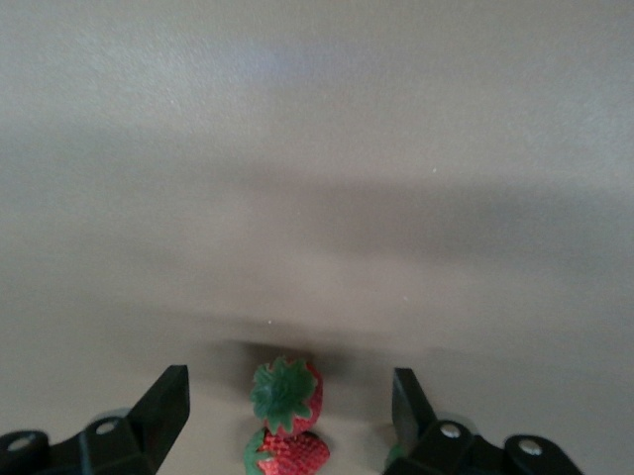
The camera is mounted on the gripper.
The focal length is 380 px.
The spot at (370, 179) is zero centimetres above the tabletop.
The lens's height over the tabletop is sixteen centimetres.
